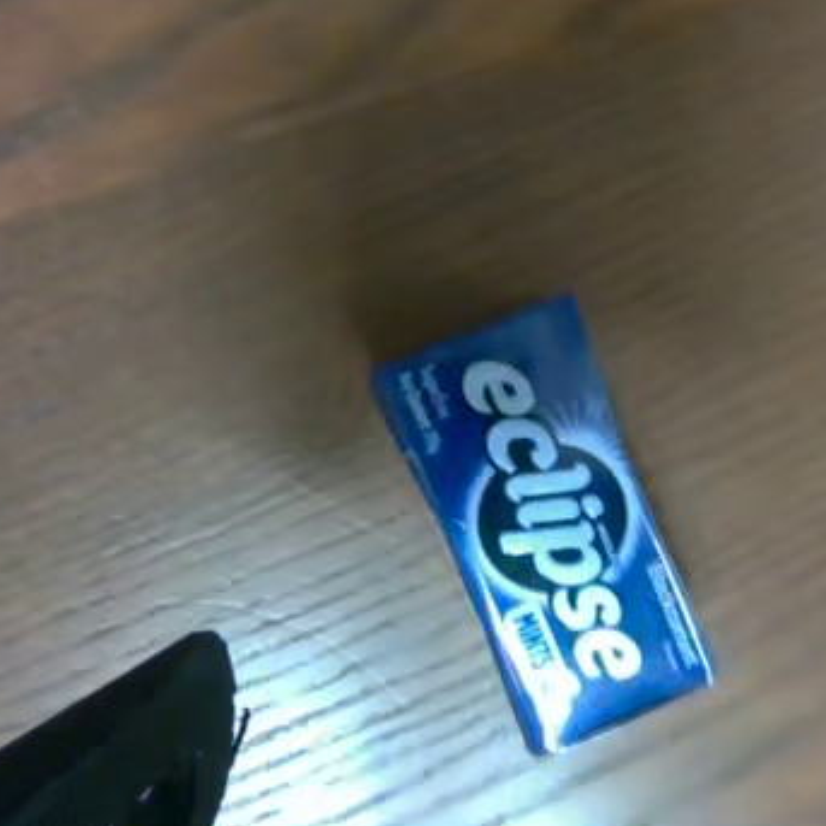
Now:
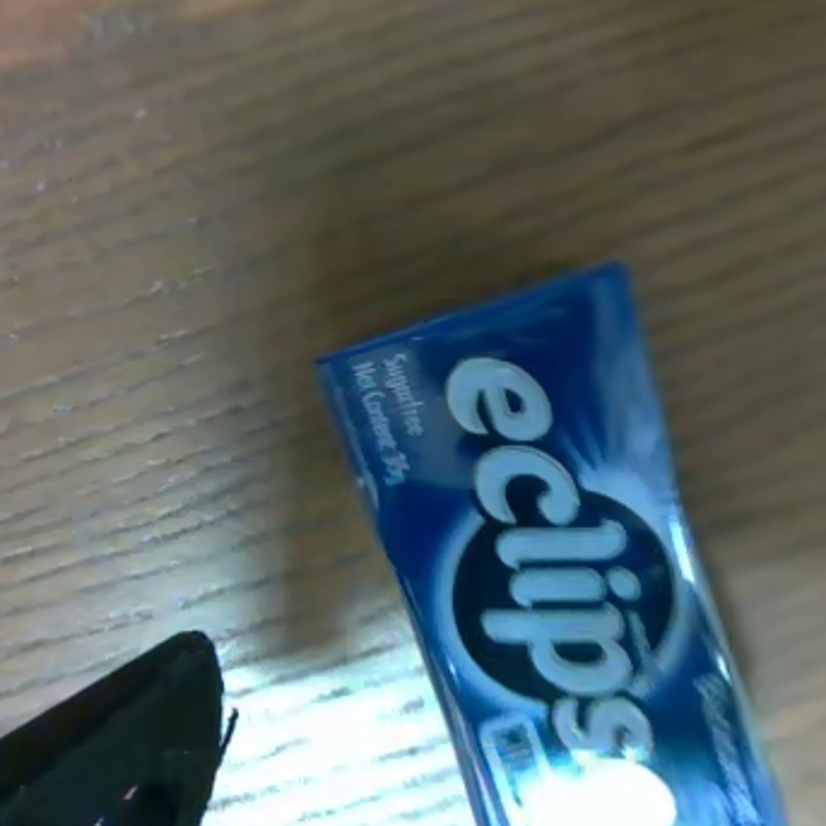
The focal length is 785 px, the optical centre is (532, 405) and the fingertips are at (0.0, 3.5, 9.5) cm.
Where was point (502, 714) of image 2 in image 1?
[519, 604]
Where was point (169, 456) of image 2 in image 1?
[249, 457]
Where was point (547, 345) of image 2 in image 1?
[528, 350]
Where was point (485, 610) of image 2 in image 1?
[501, 533]
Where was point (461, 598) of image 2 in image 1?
[483, 527]
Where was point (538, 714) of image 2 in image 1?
[542, 601]
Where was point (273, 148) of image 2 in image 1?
[314, 229]
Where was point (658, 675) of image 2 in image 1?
[620, 564]
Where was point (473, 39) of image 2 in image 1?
[449, 145]
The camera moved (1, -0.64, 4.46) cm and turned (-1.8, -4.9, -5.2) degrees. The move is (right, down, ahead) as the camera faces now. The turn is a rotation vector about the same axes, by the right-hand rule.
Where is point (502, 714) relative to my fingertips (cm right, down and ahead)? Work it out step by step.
Same point in image 1: (519, 604)
Lens distortion: small
Without the rotation = (519, 604) rotated by (1.8, 4.9, 5.2) degrees = (569, 579)
Disparity in y = 579 - 714 = -135 px
Pixels from centre = 579 - 405 = 174 px
Depth = (focal length × move down - pixels from centre × move ahead) / disparity = (785 × (-0.64) - 174 × 4.46) / (-135) = (-502.4 - 776.04) / (-135) = -1278.44 / (-135) = 9.5 cm
Right of the camera = (x - centre x) × depth / focal length = (502 - 532) × 9.5 / 785 = -0.4 cm
Down from the camera = (y - centre y) × depth / focal length = (714 - 405) × 9.5 / 785 = 3.7 cm
From the fingertips = (right, down, depth) - fingertips = (-0.4, 3.7, 9.5) - (0.0, 3.5, 9.5) = (-0.4, 0.2, 0.0) cm
If I closed now, would that point be between the fingertips? yes
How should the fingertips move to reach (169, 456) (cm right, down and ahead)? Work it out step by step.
Same point in image 1: (249, 457)
Lens distortion: small
Without the rotation = (249, 457) rotated by (1.8, 4.9, 5.2) degrees = (321, 409)
Disparity in x = 321 - 169 = 152 px
Pixels from centre = 321 - 532 = -211 px
Depth = (focal length × move right - pixels from centre × move ahead) / disparity = (785 × 1 - (-211) × 4.46) / 152 = (785 - (-941.06)) / 152 = 1726.06 / 152 = 11.4 cm
Right of the camera = (x - centre x) × depth / focal length = (169 - 532) × 11.4 / 785 = -5.3 cm
Down from the camera = (y - centre y) × depth / focal length = (456 - 405) × 11.4 / 785 = 0.7 cm
From the fingertips = (right, down, depth) - fingertips = (-5.3, 0.7, 11.4) - (0.0, 3.5, 9.5) = (-5.3, -2.8, 1.9) cm
If I closed now, would that point be between the fingertips? no
